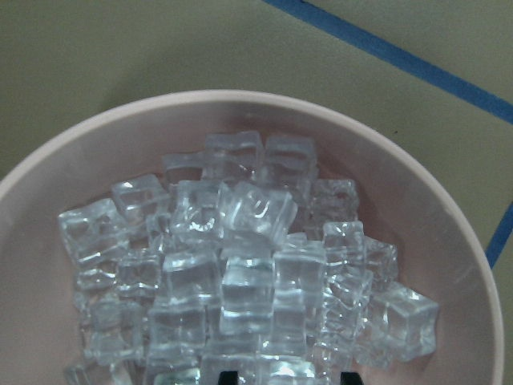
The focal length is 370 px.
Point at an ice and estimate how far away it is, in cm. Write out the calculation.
Position in the image: (234, 156)
Edge pixels: (205, 156), (262, 156)
Apparent size = 262 - 205 = 57 px
Actual size ≈ 2.4 cm
Depth = focal length * actual size / apparent size = 370 * 2.4 / 57 = 15.6 cm
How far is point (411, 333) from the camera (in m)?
0.163
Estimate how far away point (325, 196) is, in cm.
16.8
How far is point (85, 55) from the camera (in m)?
0.207
